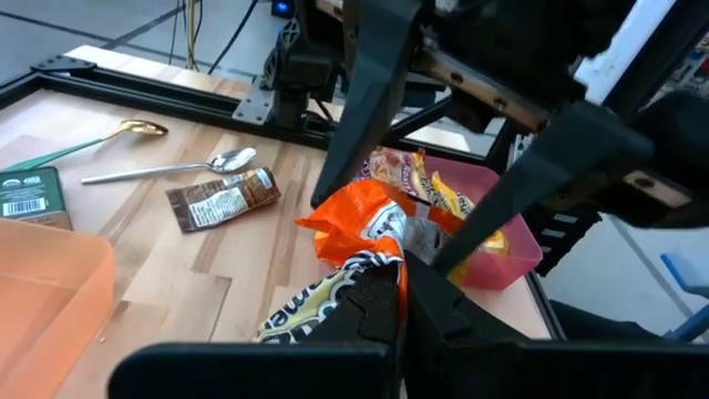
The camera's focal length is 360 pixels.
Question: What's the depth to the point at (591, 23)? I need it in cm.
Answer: Looks like 12.2 cm.

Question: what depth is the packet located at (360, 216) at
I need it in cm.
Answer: That's 10.6 cm.

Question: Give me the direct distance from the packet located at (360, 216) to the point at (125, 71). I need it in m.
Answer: My estimate is 0.685 m.

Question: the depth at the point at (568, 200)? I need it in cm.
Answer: It's roughly 14.3 cm from the lens.

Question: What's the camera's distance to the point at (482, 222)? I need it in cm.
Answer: About 12.2 cm.

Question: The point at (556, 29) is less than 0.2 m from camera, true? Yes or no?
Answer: yes

